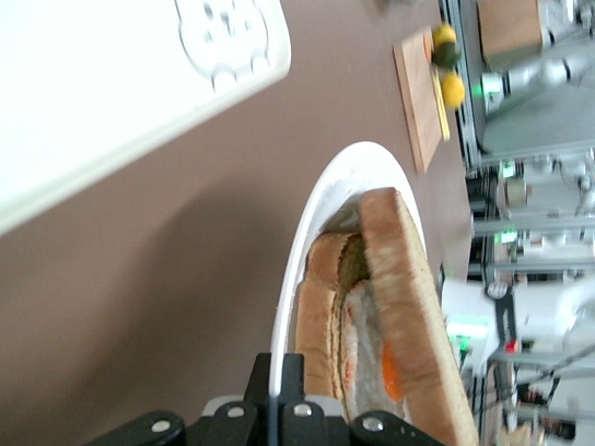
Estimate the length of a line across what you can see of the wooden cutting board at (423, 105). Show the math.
True size ≈ 24.4 cm
Edges: (411, 36), (432, 155)
Size in pixels = √((432 - 411)² + (155 - 36)²) = 121 px
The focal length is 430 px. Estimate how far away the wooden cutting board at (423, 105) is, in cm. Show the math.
Distance from the camera = focal length · true size / size in pixels = 430 · 24.4 / 121 = 86.7 cm
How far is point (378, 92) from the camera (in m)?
0.655
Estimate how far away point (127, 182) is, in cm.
22.9
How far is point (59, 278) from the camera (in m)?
0.192
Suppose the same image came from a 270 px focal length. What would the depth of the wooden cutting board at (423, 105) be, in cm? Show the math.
Distance from the camera = focal length · true size / size in pixels = 270 · 24.4 / 121 = 54.4 cm
